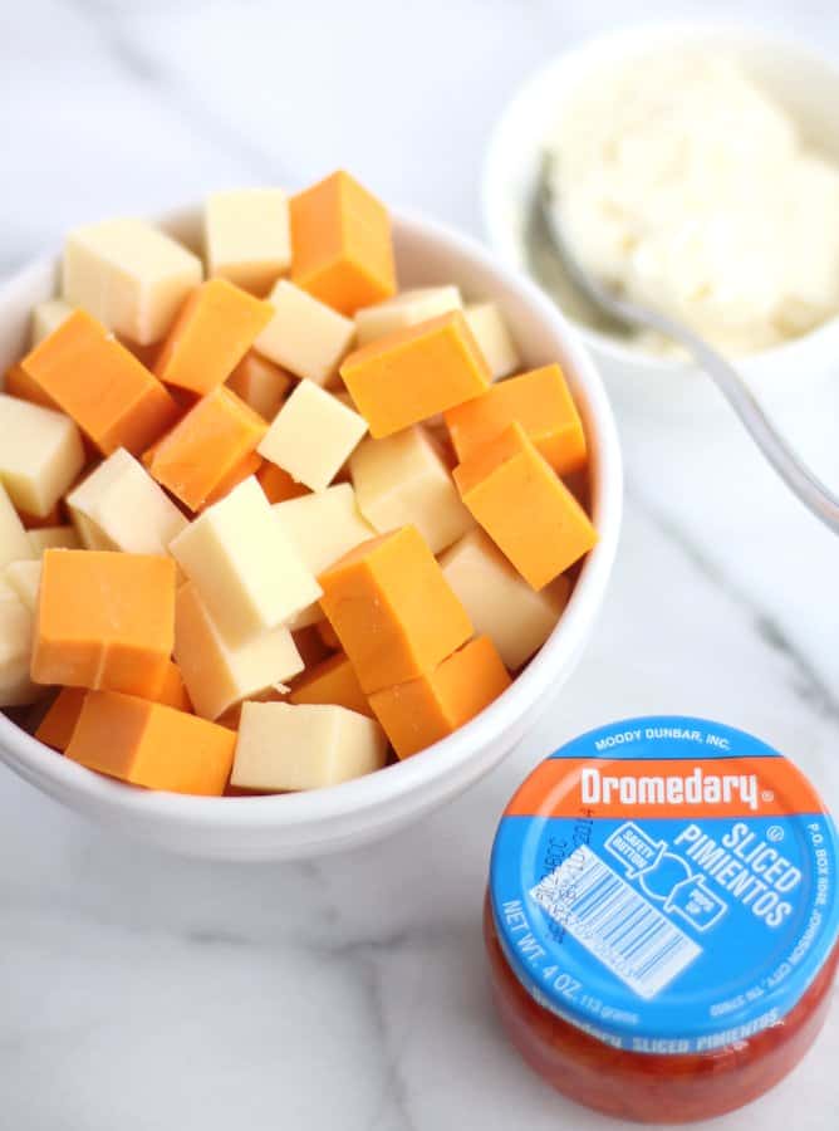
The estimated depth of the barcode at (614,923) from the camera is 14.7 inches.
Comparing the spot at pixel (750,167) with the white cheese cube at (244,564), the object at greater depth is the spot at pixel (750,167).
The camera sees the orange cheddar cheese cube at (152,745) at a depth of 14.7 inches.
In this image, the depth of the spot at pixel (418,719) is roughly 15.3 inches.
